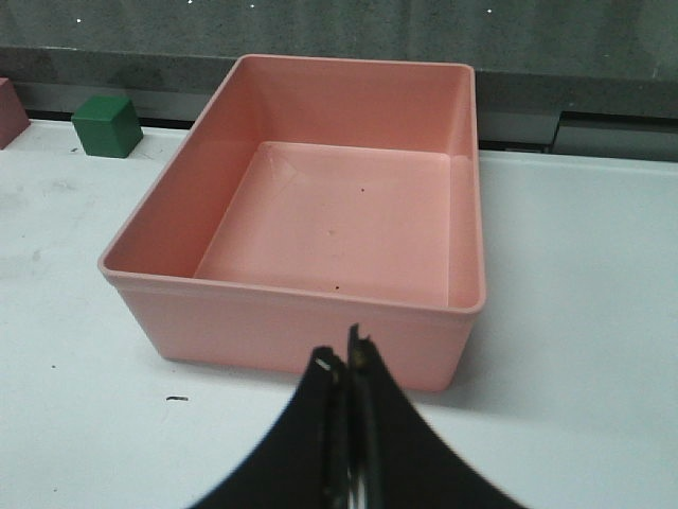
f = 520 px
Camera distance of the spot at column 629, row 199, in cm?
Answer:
Its depth is about 51.9 cm.
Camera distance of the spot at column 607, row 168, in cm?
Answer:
Its depth is about 55.8 cm.
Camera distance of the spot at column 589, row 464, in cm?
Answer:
Its depth is about 33.0 cm.
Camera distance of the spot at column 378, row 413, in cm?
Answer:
Its depth is about 8.4 cm.
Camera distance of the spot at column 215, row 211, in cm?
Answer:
Its depth is about 48.9 cm.
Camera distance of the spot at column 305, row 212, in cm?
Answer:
Its depth is about 51.1 cm.
